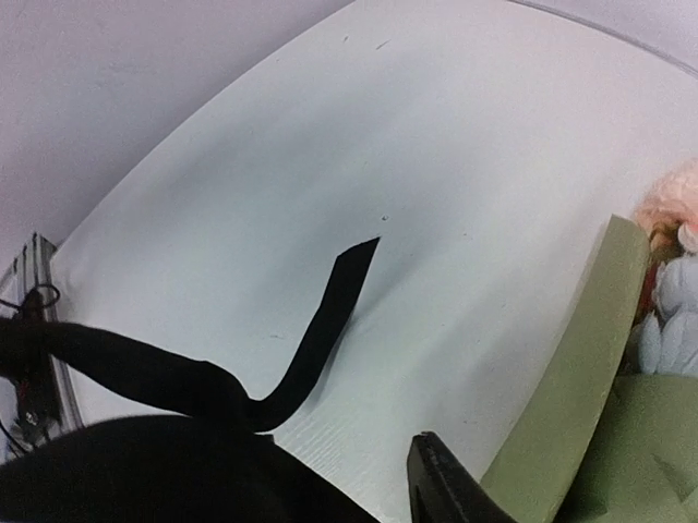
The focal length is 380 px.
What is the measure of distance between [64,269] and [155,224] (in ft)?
0.569

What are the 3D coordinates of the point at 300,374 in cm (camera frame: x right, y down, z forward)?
(-2.7, 7.4, 23.9)

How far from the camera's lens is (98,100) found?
1.259ft

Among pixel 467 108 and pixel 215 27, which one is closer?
pixel 467 108

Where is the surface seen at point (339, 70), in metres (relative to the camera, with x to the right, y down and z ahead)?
(-0.002, -0.223, 0.398)

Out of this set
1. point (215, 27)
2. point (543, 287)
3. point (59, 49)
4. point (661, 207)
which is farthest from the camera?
point (215, 27)

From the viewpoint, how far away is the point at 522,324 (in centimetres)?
21.1

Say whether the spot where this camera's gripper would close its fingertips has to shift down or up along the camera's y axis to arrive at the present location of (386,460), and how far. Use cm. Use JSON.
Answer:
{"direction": "down", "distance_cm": 6.5}

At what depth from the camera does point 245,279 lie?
11.56 inches

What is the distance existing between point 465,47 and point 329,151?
0.669ft

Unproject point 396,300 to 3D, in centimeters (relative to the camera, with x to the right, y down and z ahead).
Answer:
(3.7, 2.5, 24.6)

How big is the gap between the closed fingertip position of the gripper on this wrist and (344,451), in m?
0.131

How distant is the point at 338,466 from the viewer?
0.669 feet

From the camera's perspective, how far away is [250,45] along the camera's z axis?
0.474 metres

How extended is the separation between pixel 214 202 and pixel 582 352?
330 mm

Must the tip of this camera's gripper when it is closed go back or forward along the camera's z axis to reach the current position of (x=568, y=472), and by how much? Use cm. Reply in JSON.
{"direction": "forward", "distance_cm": 1.9}

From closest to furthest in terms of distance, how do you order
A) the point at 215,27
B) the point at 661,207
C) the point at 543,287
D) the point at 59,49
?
the point at 661,207 → the point at 543,287 → the point at 59,49 → the point at 215,27

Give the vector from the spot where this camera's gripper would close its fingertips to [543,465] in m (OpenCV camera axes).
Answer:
(0.081, 0.033, 0.030)

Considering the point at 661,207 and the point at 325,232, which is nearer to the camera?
the point at 661,207

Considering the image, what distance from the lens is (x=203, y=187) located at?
0.370 meters

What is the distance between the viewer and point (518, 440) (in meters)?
0.147

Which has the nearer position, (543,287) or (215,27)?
(543,287)

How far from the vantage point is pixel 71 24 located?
30.2 cm

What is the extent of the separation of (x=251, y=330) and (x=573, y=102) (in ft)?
1.116

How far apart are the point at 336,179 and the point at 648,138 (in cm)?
28.1

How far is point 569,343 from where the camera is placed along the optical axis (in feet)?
0.505

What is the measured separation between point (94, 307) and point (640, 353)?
451 millimetres
